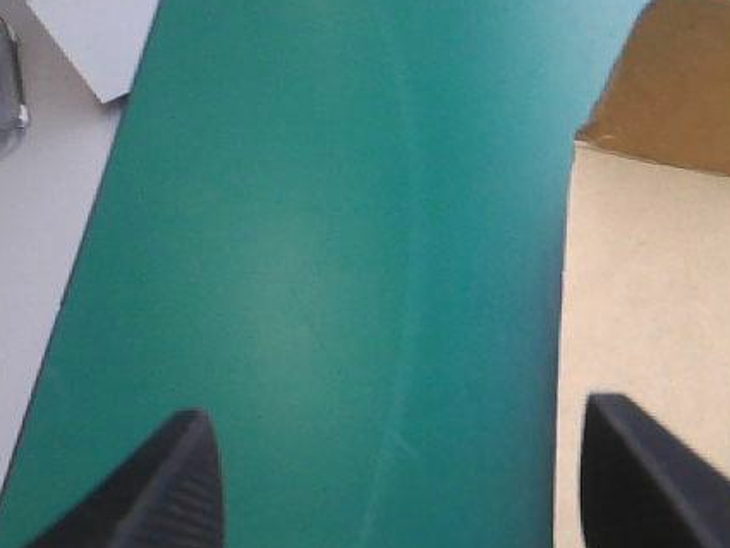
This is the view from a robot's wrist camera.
Estimate how far from the lens the spot at pixel (208, 122) is. Measure in meters.
0.501

How far off is the spot at pixel (509, 474) from whoever took this picture (meters)?
0.349

please estimate depth for the spot at pixel (346, 191)
Measure in meters.
0.448

